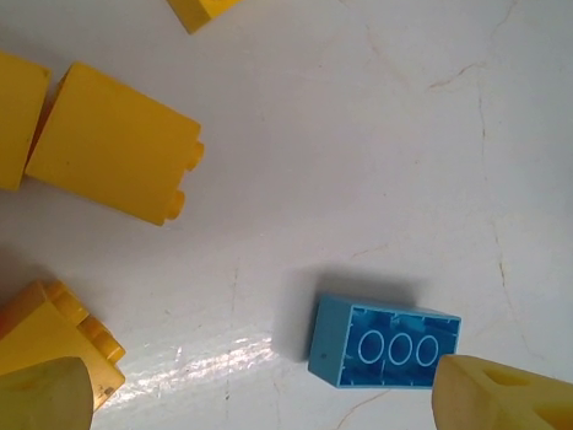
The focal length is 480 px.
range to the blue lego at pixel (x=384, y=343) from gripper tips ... 113 mm
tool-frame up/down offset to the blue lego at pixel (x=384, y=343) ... down by 62 mm
